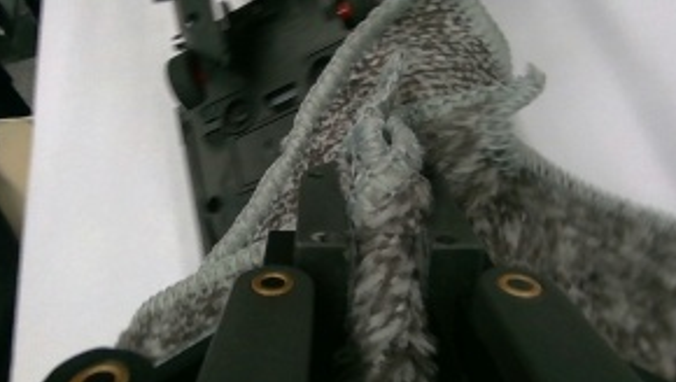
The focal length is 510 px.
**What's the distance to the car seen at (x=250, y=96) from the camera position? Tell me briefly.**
145 millimetres.

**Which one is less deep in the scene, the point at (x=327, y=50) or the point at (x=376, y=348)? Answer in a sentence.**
The point at (x=376, y=348) is nearer.

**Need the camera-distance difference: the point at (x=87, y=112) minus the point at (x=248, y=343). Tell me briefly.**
By about 130 millimetres.

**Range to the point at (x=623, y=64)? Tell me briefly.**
Roughly 165 millimetres from the viewpoint.

